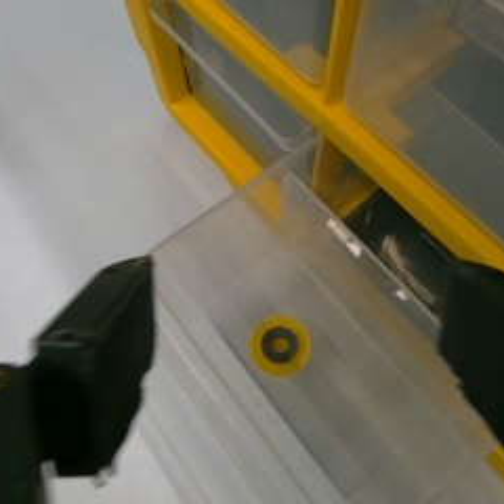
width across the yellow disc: 3 cm
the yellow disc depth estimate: 23 cm
